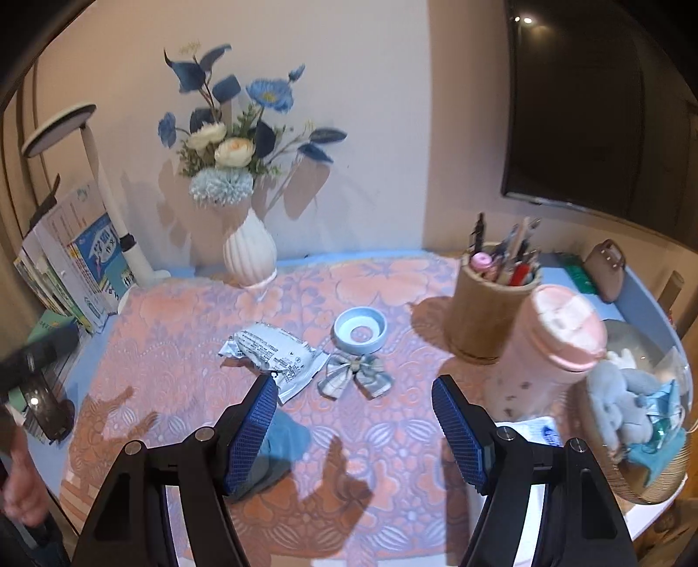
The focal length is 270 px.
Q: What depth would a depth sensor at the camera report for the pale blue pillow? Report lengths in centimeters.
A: I'd need a view that shows the pale blue pillow, and this one doesn't.
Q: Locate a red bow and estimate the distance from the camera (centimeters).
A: I don't see the red bow anywhere in the frame.
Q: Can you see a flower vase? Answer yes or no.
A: yes
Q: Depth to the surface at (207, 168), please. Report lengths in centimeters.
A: around 30.8 cm
